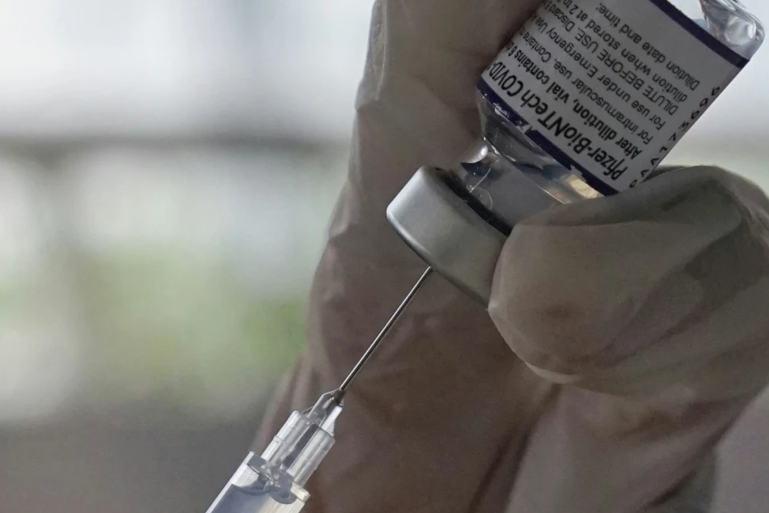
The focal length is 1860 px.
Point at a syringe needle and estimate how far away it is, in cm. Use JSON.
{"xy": [379, 333], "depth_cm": 18.7}
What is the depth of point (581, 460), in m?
0.186
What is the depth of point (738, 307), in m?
0.170
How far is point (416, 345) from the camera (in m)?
0.195
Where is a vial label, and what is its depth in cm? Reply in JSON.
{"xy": [607, 74], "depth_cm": 15.7}
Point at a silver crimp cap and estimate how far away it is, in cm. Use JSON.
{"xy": [445, 232], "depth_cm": 16.8}
